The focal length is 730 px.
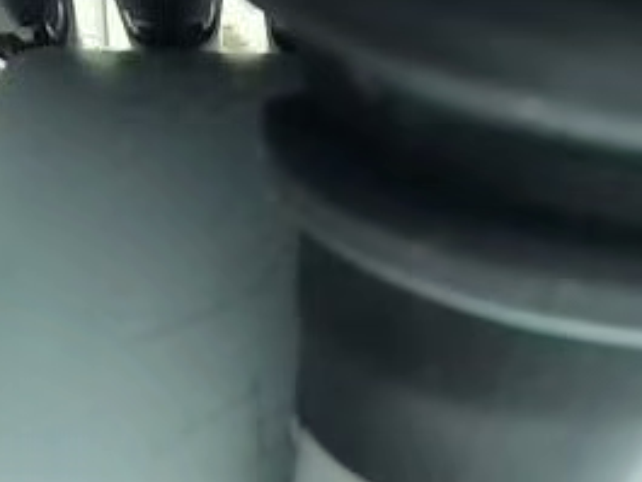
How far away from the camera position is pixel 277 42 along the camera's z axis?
0.369 feet

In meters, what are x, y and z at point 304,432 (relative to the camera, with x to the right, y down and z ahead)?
(-0.002, 0.018, 0.070)

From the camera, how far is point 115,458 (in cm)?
8.3

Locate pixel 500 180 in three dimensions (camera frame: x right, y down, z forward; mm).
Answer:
(12, -4, 51)

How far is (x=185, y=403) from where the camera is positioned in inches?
3.28

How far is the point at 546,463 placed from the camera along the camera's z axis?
0.061 m

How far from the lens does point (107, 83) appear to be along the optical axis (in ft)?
0.315

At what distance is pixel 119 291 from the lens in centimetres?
8.5

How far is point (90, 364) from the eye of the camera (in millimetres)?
84

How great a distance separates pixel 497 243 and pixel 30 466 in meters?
0.062

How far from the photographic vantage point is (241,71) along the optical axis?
3.82 inches

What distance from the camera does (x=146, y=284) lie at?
0.278 feet

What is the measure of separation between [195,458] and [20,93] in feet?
0.171

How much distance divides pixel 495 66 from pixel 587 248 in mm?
14

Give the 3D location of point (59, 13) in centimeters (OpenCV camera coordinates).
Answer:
(-3.5, -3.0, 9.8)

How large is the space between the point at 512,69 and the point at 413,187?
0.010 meters

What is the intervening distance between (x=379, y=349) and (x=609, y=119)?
0.079 ft
